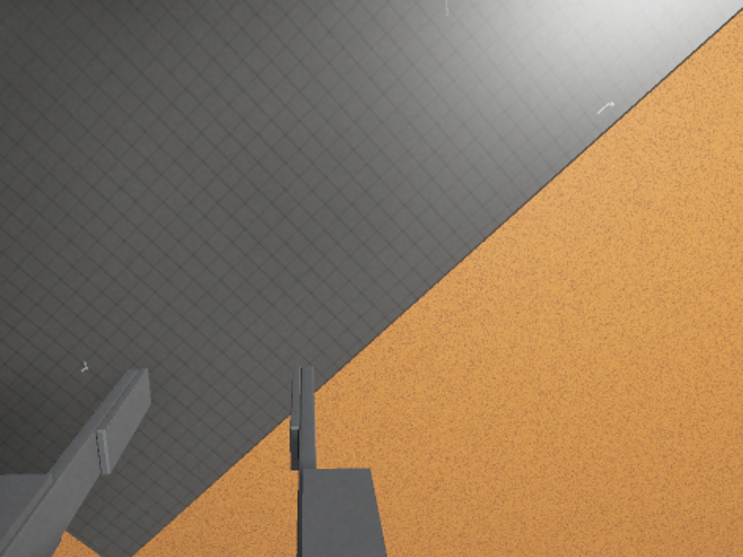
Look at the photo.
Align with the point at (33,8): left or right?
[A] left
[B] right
A
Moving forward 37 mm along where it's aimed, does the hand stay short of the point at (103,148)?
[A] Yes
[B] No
A
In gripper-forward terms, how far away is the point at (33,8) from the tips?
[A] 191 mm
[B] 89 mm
B
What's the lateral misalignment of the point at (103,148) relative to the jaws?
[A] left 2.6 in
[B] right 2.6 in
A
